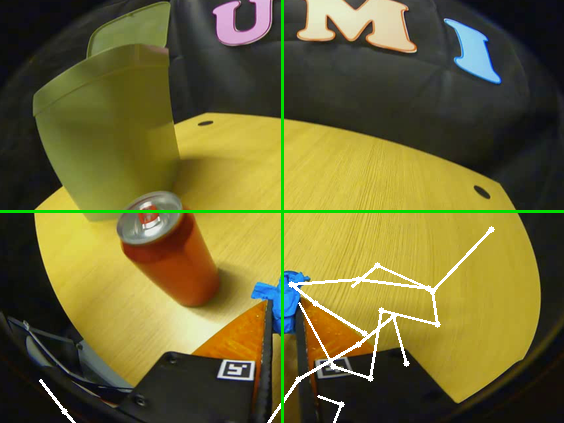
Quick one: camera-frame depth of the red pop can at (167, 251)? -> About 132mm
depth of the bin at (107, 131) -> About 186mm
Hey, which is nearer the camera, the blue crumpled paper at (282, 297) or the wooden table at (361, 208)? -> The blue crumpled paper
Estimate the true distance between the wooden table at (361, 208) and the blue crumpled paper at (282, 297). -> About 246mm
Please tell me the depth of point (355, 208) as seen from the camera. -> About 331mm
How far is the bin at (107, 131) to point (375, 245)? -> About 388mm
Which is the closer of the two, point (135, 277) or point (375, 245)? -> Point (135, 277)
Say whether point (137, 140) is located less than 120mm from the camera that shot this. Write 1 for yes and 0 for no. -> 0
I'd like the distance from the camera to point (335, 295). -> About 213mm
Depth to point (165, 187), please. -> About 340mm
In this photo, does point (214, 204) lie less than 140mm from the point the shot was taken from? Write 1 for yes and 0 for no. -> 0
